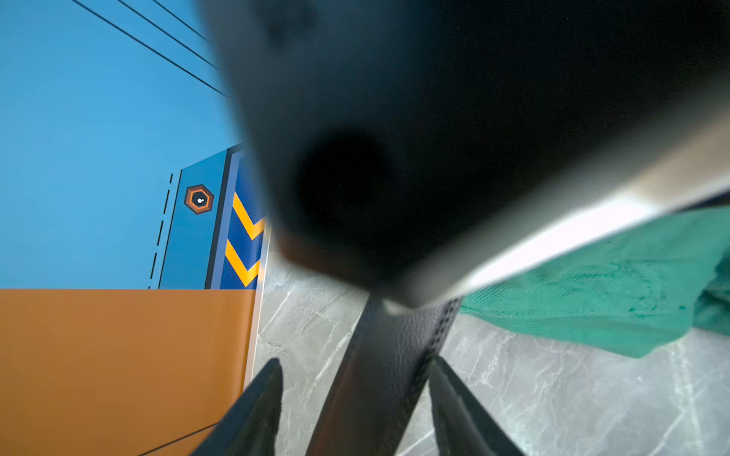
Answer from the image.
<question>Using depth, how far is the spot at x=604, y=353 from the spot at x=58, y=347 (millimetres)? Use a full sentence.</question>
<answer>The actual distance between the spot at x=604, y=353 and the spot at x=58, y=347 is close to 543 mm.</answer>
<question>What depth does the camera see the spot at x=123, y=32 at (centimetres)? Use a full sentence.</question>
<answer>The distance from the camera to the spot at x=123, y=32 is 35.1 cm.</answer>
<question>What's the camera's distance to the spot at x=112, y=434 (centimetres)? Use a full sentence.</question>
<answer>The distance between the lens and the spot at x=112, y=434 is 31.9 cm.</answer>
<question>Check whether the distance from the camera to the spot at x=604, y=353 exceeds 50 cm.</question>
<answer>Nope.</answer>
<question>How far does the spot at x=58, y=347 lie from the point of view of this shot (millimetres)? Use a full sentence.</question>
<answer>The range from the camera to the spot at x=58, y=347 is 287 mm.</answer>
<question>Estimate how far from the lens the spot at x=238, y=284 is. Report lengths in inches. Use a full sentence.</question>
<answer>Seen from the camera, the spot at x=238, y=284 lies at a depth of 18.4 in.</answer>
